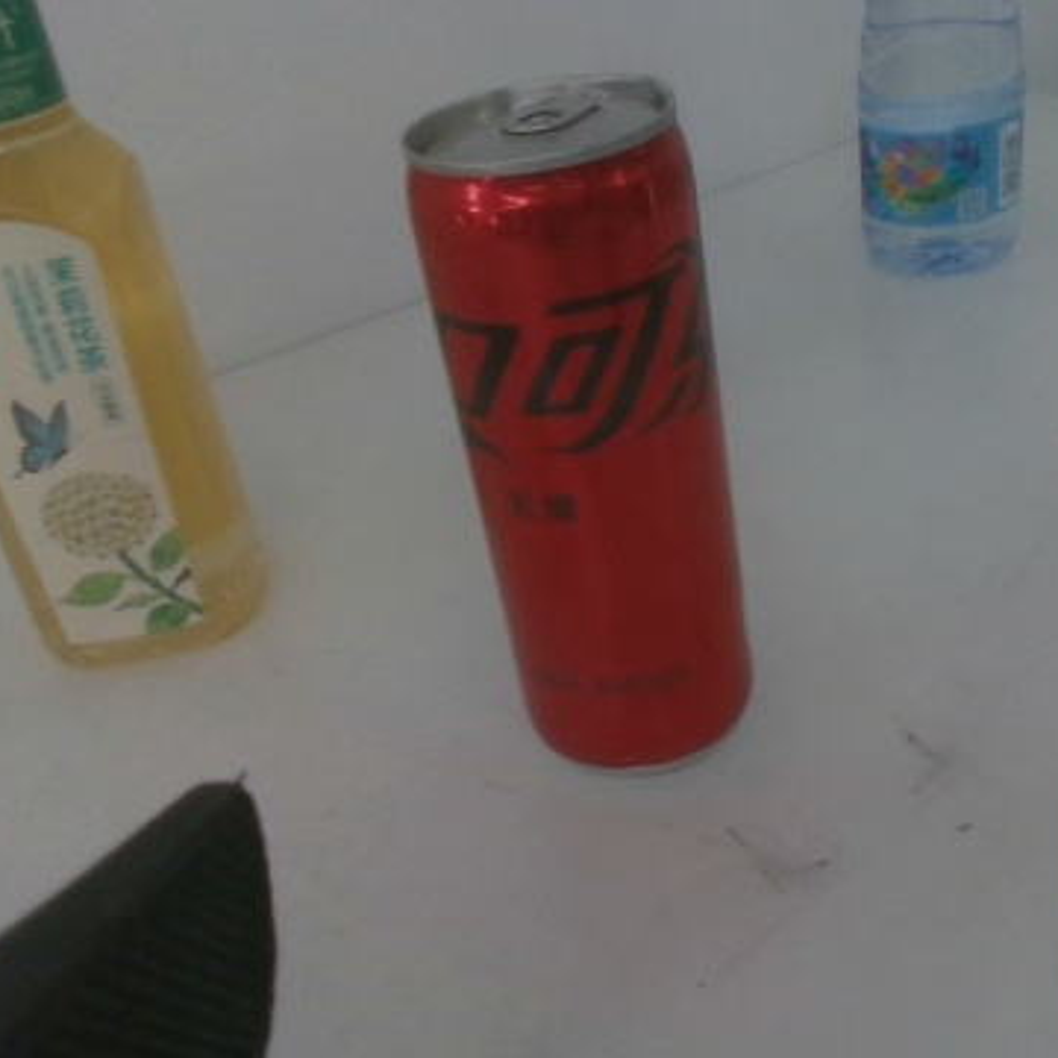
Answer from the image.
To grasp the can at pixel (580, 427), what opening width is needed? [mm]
It's about 52 millimetres across.
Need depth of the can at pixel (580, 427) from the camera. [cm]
Around 25.5 centimetres.
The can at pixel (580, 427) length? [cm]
Probably 14.8 centimetres.
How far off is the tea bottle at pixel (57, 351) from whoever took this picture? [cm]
The depth is 32.3 centimetres.
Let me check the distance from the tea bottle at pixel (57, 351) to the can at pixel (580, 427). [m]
~0.148 metres
